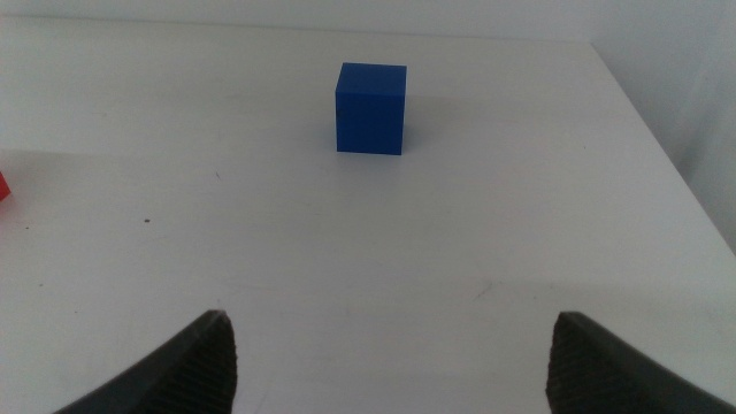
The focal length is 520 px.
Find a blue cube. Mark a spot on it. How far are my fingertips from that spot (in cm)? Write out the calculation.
Where the fingertips would meet: at (397, 344), depth ≈ 11.9 cm
Blue cube: at (370, 106), depth ≈ 38.4 cm
Ahead = object depth − fingertip depth = 38.4 − 11.9 = 26.5 cm
Right of the fingertips ≈ -0.5 cm
Down from the fingertips ≈ -10.5 cm
Straight-line distance = √(ahead² + right² + down²) = √(26.5² + (-0.5)² + (-10.5)²) = 28.5 cm
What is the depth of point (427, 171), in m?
0.402
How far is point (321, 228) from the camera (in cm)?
34.6
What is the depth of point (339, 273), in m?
0.314
